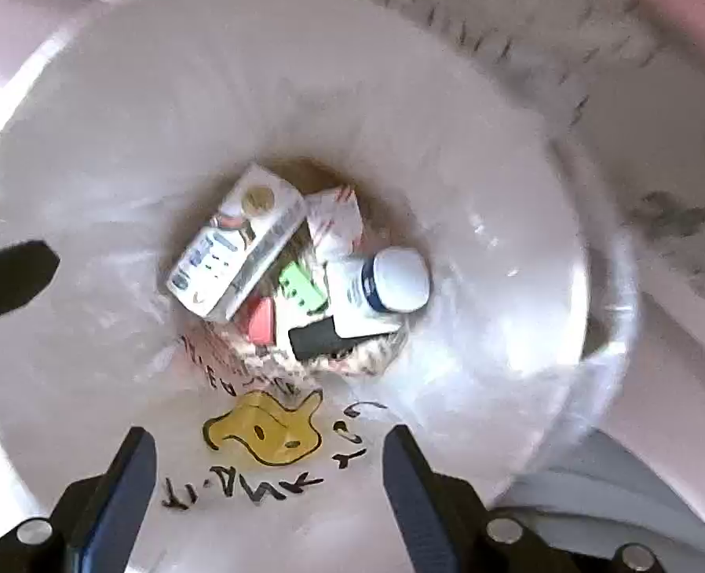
Please estimate how far the thin plastic liner at (273, 427) lies from point (312, 518). I need it in inches. Round it. Leave out the unit.
Answer: 4
What's the range from the camera to point (183, 501)? I need it in inches. Round it. Leave out the unit.
Answer: 8
From where this photo was taken, how far away is the thin plastic liner at (273, 427)? I need it in inches. Round it. Leave out the unit.
Answer: 12
which of point (66, 275) and point (239, 443) does the camera see from farther away
Answer: point (239, 443)
How far is point (211, 448) from me, looking through this camera? I need it in inches. Round it. Leave out the unit.
Answer: 11
